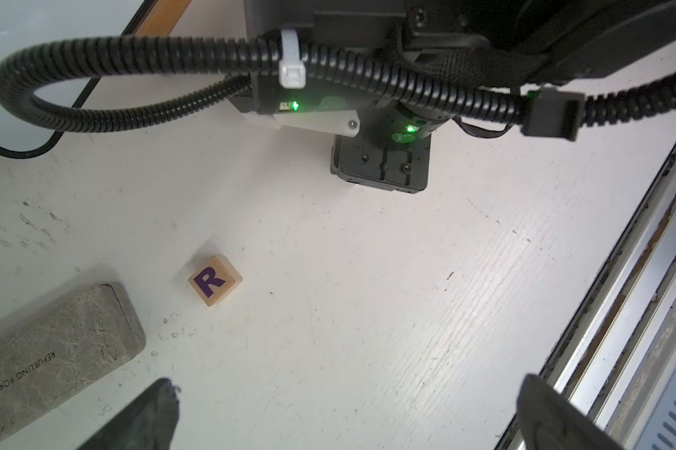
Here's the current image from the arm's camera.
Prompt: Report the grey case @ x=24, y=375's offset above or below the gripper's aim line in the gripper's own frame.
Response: 151mm down.

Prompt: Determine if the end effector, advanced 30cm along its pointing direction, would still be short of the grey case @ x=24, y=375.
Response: No.

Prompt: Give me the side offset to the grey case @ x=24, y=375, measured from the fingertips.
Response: 257mm left.

